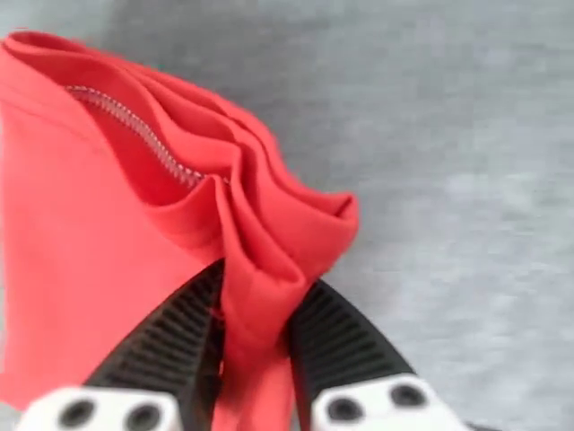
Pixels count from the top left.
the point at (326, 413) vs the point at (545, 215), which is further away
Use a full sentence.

Ranking the point at (326, 413) and the point at (545, 215) by depth, the farther comes out as the point at (545, 215).

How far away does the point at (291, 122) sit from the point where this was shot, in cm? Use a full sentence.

The point at (291, 122) is at a depth of 16.3cm.

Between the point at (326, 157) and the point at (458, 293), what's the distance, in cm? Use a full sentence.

In the real scene, the point at (326, 157) and the point at (458, 293) are separated by 7.8cm, point to point.

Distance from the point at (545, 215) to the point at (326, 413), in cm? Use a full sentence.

The straight-line distance between the point at (326, 413) and the point at (545, 215) is 12.7cm.

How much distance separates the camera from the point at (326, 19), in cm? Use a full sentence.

The camera is separated from the point at (326, 19) by 15.6cm.

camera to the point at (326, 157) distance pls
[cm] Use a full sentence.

The z-distance from the camera to the point at (326, 157) is 16.2cm.

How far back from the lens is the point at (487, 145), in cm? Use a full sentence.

The point at (487, 145) is at a depth of 15.2cm.

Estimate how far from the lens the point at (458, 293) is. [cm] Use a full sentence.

Seen from the camera, the point at (458, 293) lies at a depth of 16.8cm.

